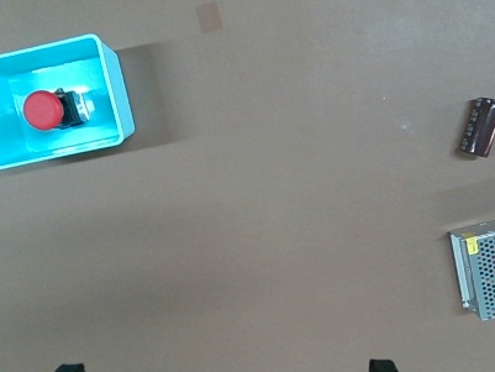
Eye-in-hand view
Before the grasp: does the red button fit within a 2 cm grip aperture? (yes/no)

No.

how far away is the red button from the camera in this shot

46.2 cm.

